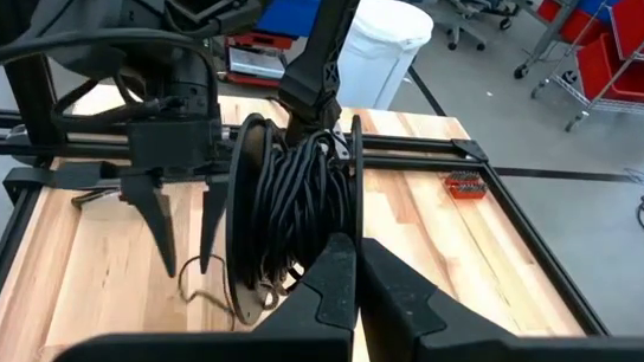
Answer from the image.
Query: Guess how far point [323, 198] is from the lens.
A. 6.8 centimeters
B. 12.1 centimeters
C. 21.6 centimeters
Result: B
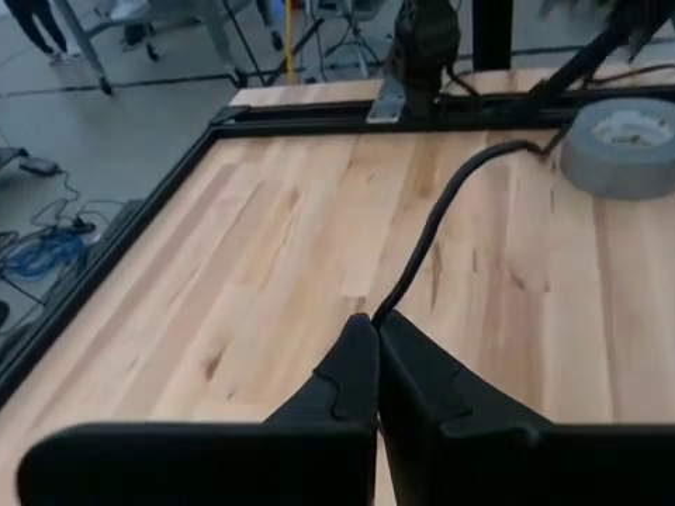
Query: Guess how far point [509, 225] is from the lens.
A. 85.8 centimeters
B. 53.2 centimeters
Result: B
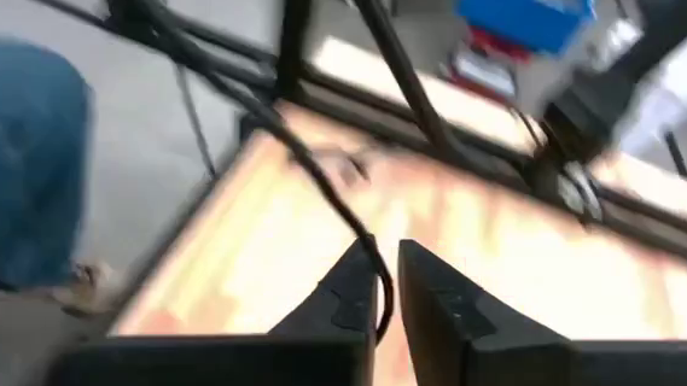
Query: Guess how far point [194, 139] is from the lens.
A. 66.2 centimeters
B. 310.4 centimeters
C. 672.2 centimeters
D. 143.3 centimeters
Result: D
